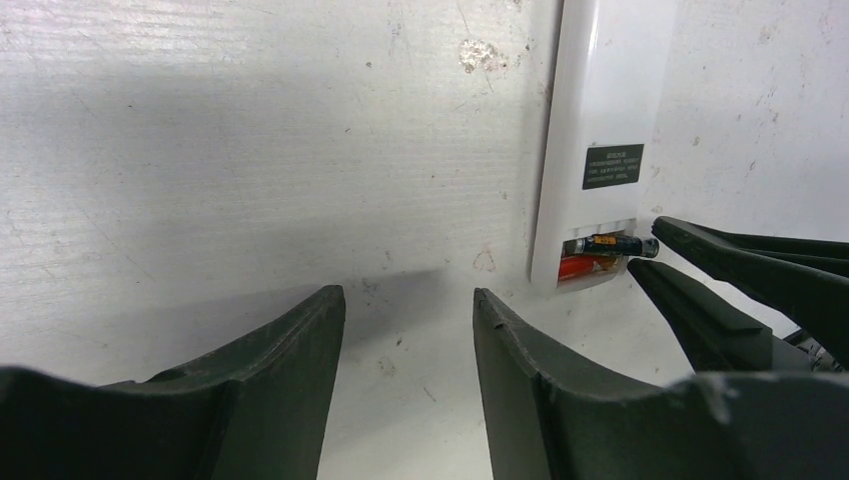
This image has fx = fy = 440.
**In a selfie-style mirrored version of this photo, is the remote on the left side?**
Yes

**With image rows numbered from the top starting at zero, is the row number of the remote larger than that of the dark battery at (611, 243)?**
No

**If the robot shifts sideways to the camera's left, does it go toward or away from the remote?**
Away from

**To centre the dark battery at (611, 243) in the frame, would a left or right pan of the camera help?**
Right

